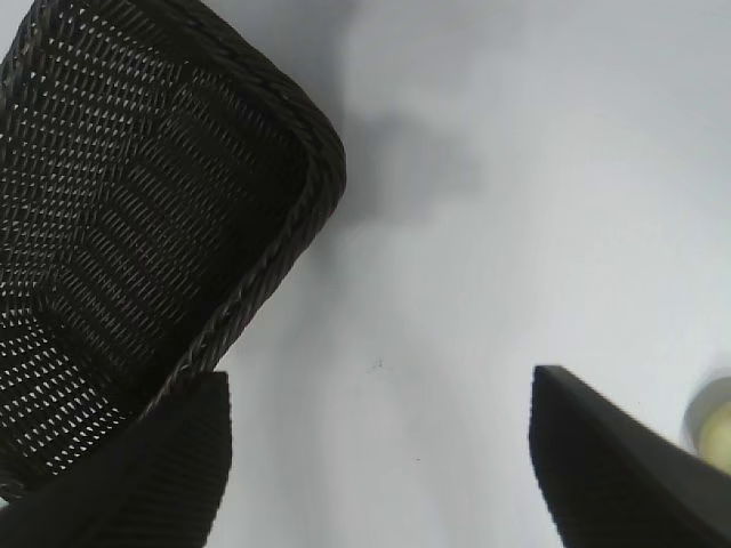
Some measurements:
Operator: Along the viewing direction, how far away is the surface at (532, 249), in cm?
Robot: About 31.7 cm from the camera.
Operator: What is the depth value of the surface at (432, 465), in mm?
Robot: Maybe 340 mm.
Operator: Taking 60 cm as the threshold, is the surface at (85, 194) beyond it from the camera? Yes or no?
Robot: No
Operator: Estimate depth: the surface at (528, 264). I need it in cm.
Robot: Looks like 31.8 cm.
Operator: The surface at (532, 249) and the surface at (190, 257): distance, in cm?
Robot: I'd say 21.0 cm.
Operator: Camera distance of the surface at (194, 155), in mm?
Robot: Approximately 364 mm.
